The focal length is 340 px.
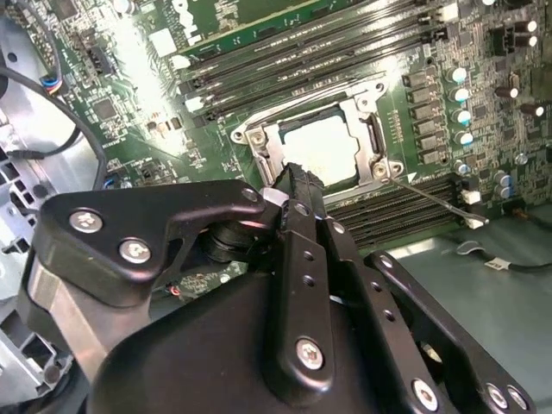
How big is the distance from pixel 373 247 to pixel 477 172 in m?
0.088

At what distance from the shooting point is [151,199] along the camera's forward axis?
0.281 feet

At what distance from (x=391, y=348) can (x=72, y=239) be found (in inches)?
2.66

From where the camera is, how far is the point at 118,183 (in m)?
0.238

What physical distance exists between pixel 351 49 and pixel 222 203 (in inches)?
5.85

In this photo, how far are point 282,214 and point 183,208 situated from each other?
0.039 metres

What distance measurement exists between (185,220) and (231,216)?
1.7cm

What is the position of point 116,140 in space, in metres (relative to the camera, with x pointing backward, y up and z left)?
(-0.226, 0.043, 0.104)

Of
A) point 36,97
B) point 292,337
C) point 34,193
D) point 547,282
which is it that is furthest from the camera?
point 34,193

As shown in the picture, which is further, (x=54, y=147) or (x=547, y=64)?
(x=54, y=147)

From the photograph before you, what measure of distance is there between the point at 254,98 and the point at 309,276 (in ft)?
0.505

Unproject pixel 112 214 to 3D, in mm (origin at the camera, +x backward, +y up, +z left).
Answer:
(-75, -2, 36)

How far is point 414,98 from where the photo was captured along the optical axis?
0.208 metres

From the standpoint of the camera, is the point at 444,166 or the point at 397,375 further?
the point at 444,166

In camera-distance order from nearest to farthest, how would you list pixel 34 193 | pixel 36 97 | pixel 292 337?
pixel 292 337, pixel 36 97, pixel 34 193

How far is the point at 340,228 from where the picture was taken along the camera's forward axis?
12.7cm

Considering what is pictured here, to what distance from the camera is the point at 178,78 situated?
0.689 ft

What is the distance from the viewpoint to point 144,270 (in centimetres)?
6.7

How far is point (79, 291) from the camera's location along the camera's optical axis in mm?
67

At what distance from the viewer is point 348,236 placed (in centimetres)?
12.3

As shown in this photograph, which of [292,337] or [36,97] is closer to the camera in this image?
[292,337]

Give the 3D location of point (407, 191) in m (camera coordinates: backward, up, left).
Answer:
(-0.237, 0.009, -0.092)

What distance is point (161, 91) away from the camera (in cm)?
21.3
